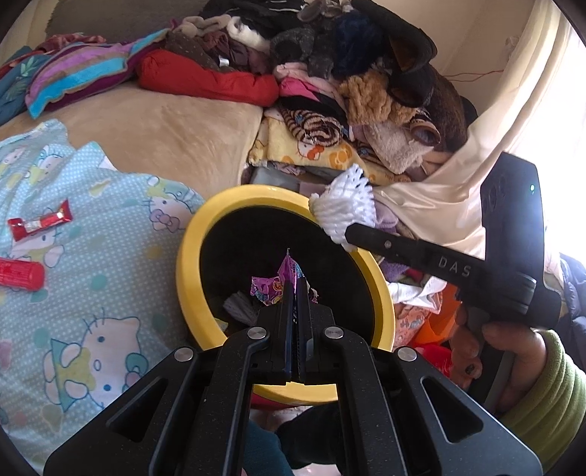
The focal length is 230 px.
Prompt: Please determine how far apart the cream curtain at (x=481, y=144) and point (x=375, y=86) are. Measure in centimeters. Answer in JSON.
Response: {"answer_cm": 60.2}

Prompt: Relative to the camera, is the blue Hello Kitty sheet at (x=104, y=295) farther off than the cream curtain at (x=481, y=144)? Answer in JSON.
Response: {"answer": false}

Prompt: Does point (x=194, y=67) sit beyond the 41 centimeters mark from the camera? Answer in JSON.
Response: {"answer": true}

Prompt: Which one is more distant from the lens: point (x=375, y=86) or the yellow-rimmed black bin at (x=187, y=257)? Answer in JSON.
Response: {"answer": "point (x=375, y=86)"}

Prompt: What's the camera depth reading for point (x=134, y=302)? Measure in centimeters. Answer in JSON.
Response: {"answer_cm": 18.2}

